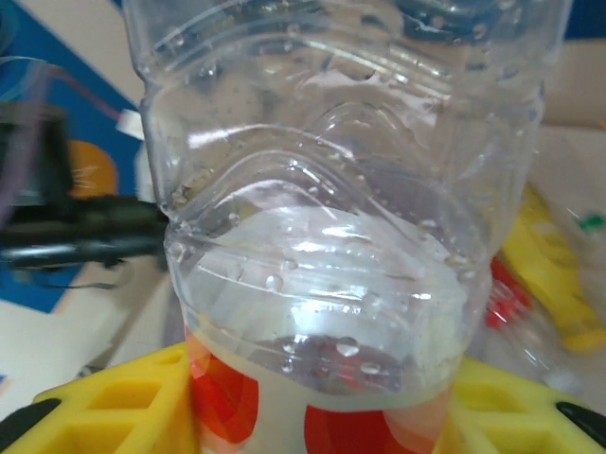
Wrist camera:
What's the distance to the spot at pixel (123, 200) from the camera position, in cm? Roughly is fine. Don't use digits.

thirty-one centimetres

How far does the spot at pixel (74, 309) lie from the point of view of this shot, in cm? Roughly is fine. Don't use digits.

seventy-three centimetres

The spot at pixel (173, 329) or the spot at pixel (57, 152): which one is nearer the camera?

the spot at pixel (57, 152)

